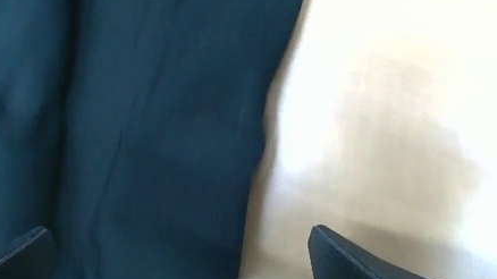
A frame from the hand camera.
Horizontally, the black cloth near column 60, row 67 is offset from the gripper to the left.
